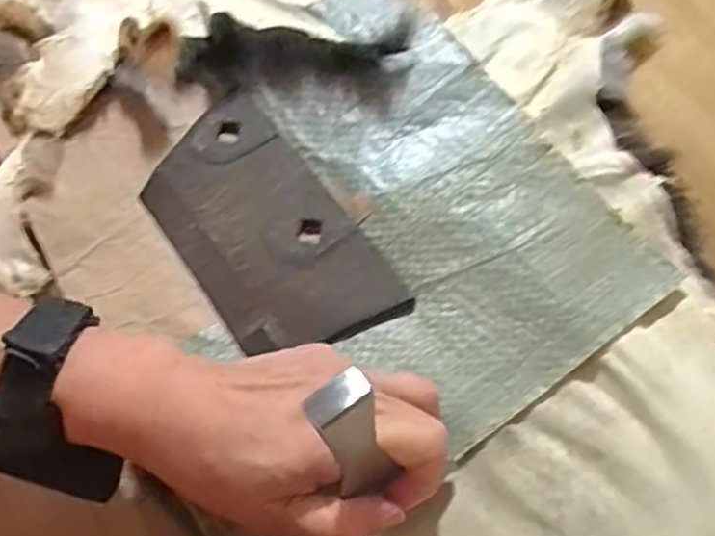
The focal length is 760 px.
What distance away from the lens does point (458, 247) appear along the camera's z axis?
1.372 feet

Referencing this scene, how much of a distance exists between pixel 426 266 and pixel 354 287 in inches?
1.63

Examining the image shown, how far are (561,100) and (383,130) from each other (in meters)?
0.11

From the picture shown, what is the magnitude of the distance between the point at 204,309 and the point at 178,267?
3.2 cm

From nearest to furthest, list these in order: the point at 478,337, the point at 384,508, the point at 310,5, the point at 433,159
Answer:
the point at 384,508, the point at 478,337, the point at 433,159, the point at 310,5

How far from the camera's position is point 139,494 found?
1.262 feet

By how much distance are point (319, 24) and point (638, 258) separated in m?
0.24

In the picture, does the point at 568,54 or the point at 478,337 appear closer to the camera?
the point at 478,337

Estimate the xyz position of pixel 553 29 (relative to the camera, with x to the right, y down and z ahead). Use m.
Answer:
(0.124, -0.150, 0.482)

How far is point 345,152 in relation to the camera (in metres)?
0.45

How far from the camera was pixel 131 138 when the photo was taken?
468mm

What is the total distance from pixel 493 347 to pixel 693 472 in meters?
0.11

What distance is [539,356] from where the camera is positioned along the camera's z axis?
389mm

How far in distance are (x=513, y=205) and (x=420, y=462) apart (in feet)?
0.55

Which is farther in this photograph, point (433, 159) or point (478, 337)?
point (433, 159)

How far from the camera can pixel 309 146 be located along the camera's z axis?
45.5 cm

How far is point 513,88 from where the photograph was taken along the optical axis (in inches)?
18.32

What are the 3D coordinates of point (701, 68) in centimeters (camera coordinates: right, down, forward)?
(21.2, -12.3, 47.2)

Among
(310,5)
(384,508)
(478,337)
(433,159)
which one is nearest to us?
(384,508)

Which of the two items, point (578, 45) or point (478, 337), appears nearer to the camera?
point (478, 337)

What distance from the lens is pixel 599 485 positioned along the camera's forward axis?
0.36m

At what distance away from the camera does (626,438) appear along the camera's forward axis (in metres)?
0.37

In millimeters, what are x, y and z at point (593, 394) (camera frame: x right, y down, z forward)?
(118, 63, 379)
